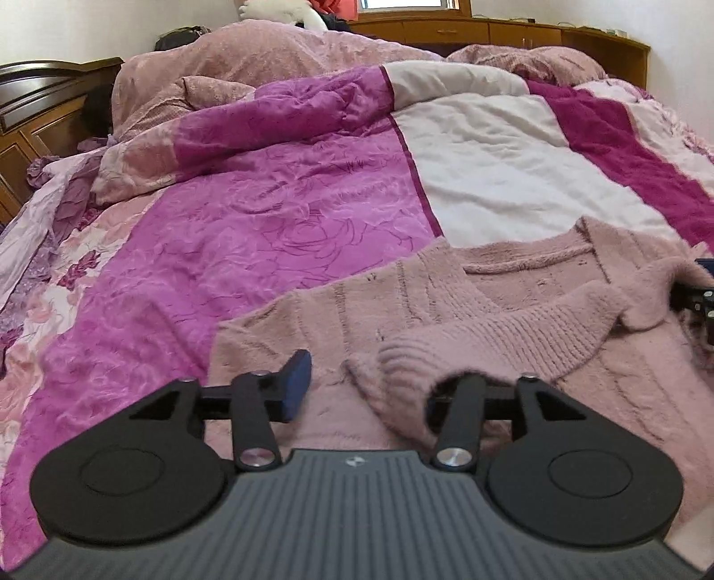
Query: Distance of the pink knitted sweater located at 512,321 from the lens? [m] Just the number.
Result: 0.152
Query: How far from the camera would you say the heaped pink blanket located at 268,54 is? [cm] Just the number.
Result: 77.7
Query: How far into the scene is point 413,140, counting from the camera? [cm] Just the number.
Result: 48.2
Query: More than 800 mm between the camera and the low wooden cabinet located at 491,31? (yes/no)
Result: yes
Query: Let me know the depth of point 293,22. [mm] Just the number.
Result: 1601
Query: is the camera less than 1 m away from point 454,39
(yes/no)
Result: no
